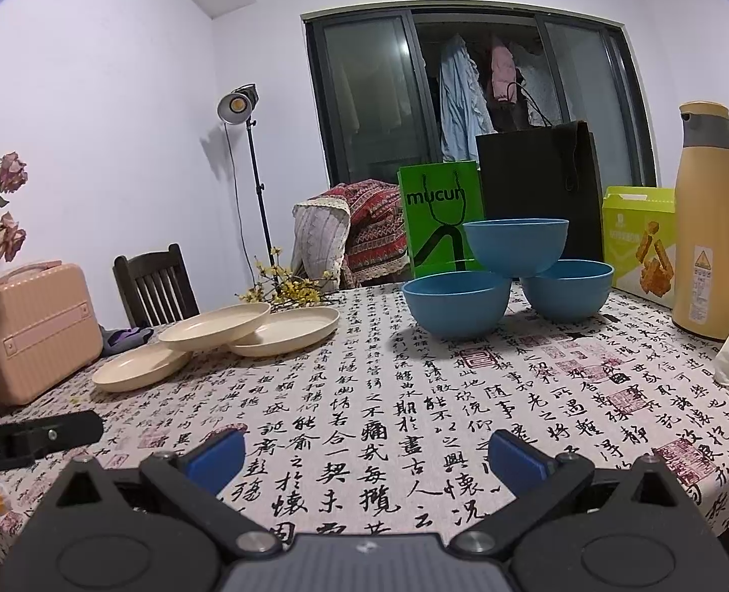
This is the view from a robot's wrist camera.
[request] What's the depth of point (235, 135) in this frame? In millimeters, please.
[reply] 1955 millimeters
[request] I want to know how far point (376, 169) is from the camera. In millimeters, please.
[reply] 2247 millimeters
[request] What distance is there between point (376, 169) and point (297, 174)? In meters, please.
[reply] 0.497 meters
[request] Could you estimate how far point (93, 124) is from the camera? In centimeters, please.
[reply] 91.9 centimeters
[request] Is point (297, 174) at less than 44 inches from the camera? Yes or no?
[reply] no
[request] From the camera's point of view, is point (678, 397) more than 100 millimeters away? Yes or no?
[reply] yes
